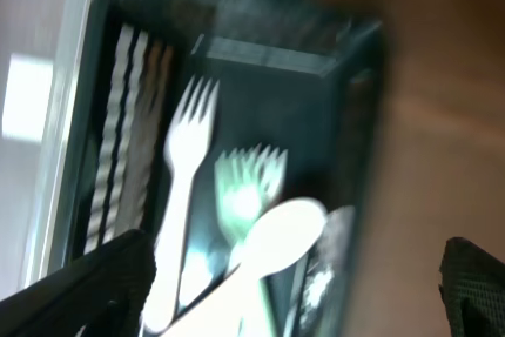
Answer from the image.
Input: how far from the white fork are the gripper tips right now
Output: about 0.156m
Input: how far from the white spoon are the gripper tips right now
Output: about 0.127m
